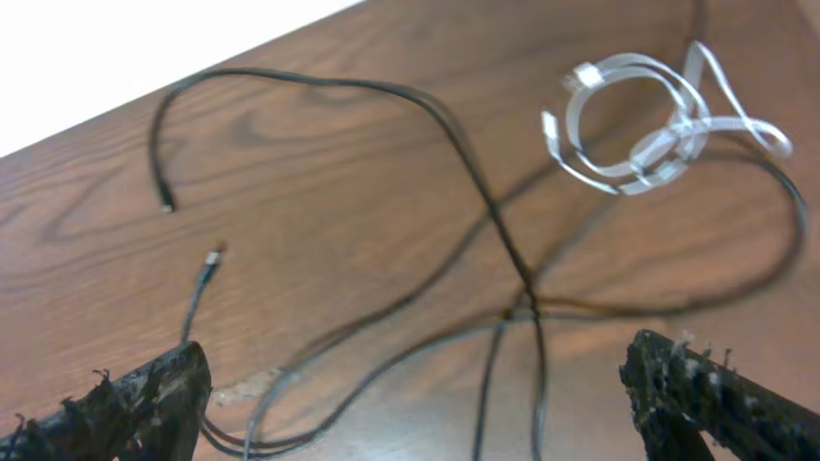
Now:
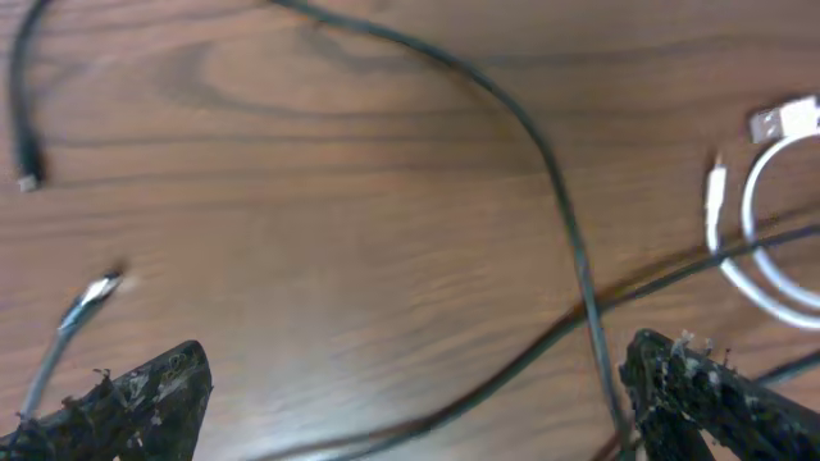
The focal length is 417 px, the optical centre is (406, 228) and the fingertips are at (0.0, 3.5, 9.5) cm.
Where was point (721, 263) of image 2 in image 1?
[563, 166]
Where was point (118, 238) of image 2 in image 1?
[220, 231]
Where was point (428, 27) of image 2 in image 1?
[373, 73]
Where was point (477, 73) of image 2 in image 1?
[405, 93]
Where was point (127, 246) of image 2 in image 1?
[225, 234]
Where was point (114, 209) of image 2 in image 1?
[216, 214]
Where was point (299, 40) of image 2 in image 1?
[302, 97]
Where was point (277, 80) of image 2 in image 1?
[294, 122]
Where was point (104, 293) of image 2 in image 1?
[217, 261]
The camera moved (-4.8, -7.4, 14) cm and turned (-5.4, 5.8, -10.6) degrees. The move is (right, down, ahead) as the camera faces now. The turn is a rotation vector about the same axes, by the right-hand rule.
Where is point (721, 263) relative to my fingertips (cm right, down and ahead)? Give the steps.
Same point in image 1: (563, 166)
Lens distortion: small
Without the rotation = (563, 166) rotated by (5.4, -5.8, 10.6) degrees = (531, 154)
Shift in x = 531 - 721 = -190 px
Pixels from centre = 531 - 406 = 125 px
Depth = (focal length * move right - pixels from centre * move ahead) / shift = (417 * (-4.8) - 125 * 14) / (-190) = (-2001.6 - 1750) / (-190) = -3751.6 / (-190) = 19.7 cm
Right of the camera ~ 15.1 cm
Down from the camera ~ 1.6 cm
Offset = (right, down, depth) - fingertips = (15.1, 1.6, 19.7) - (0.0, 3.5, 9.5) = (15.1, -1.9, 10.2) cm
Between the fingers? no
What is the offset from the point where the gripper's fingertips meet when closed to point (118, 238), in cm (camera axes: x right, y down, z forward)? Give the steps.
Same point in image 1: (220, 231)
Lens distortion: small
Without the rotation = (220, 231) rotated by (5.4, -5.8, 10.6) degrees = (172, 150)
Shift in y = 150 - 238 = -88 px
Pixels from centre = 150 - 228 = -78 px
Depth = (focal length * move down - pixels from centre * move ahead) / shift = (417 * (-7.4) - (-78) * 14) / (-88) = (-3085.8 - (-1092)) / (-88) = -1993.8 / (-88) = 22.7 cm
Right of the camera = (x - centre x) * depth / focal length = (118 - 406) * 22.7 / 417 = -15.7 cm
Down from the camera = (y - centre y) * depth / focal length = (238 - 228) * 22.7 / 417 = 0.5 cm
Offset = (right, down, depth) - fingertips = (-15.7, 0.5, 22.7) - (0.0, 3.5, 9.5) = (-15.7, -3.0, 13.2) cm
Between the fingers? no
